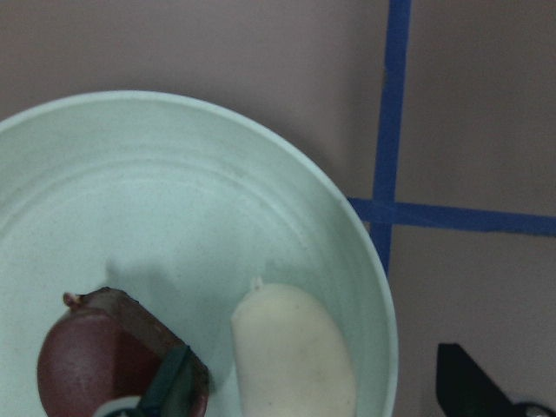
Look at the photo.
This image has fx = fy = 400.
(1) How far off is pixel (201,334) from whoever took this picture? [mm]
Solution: About 171mm.
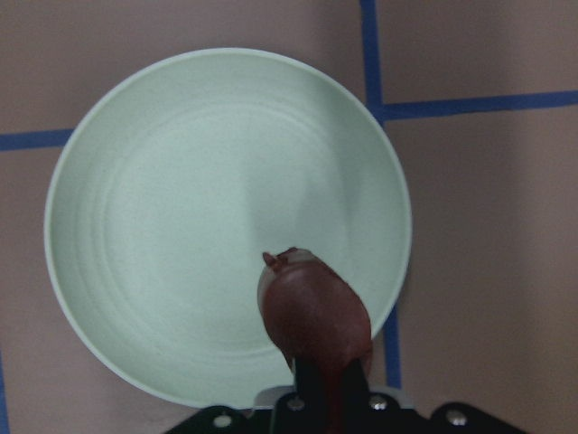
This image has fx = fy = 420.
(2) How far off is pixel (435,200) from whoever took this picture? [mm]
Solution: About 263mm.
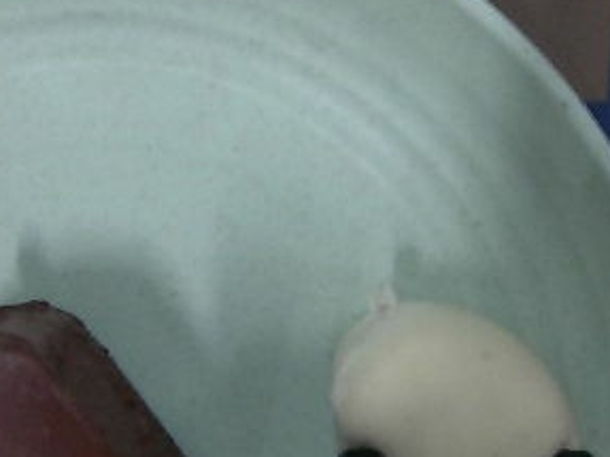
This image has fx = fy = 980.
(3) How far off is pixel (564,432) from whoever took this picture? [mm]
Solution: About 152mm.
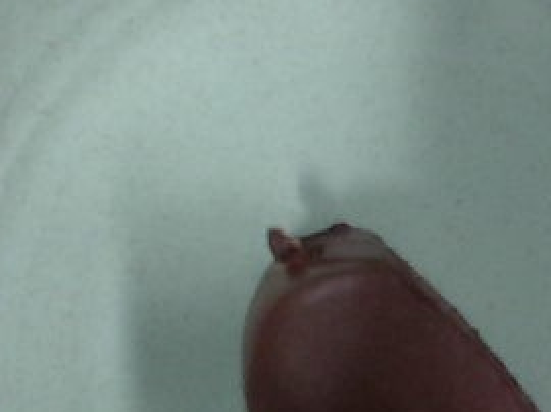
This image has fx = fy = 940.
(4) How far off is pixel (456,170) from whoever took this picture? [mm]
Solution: About 163mm.
